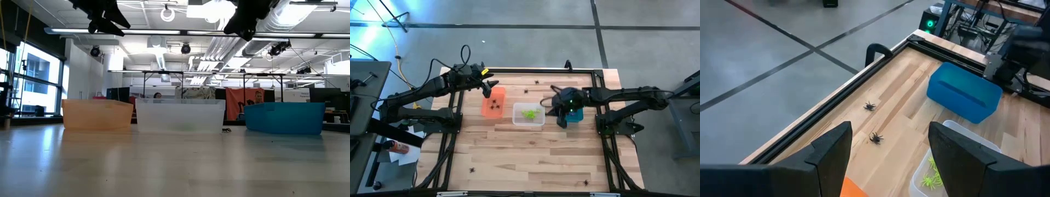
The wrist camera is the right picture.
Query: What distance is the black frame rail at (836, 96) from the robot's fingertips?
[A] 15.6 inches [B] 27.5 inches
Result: A
